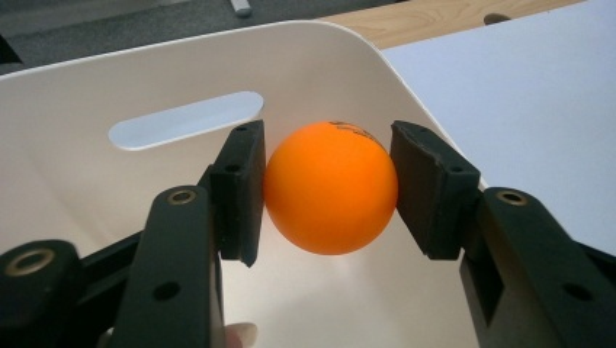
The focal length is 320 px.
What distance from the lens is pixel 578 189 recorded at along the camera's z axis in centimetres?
29.4

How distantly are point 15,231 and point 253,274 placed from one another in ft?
0.456

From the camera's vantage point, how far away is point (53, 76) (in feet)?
0.427

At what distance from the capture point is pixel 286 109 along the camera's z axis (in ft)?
0.642

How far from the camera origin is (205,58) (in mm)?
151

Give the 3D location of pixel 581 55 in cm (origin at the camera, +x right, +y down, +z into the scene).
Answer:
(34.6, -15.0, 39.5)

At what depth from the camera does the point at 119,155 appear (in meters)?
0.171

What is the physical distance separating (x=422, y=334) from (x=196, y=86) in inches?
8.15

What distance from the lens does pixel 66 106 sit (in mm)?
141

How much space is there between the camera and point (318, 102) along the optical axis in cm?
18.9

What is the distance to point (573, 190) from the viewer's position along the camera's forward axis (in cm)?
29.2

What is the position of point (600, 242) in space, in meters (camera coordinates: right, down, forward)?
(0.251, 0.059, 0.268)

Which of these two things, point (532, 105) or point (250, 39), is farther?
point (532, 105)

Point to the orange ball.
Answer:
[330,190]

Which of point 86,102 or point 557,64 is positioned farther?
point 557,64

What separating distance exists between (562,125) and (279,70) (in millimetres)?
328

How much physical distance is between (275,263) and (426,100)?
0.752 ft

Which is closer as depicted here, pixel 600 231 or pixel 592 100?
pixel 600 231
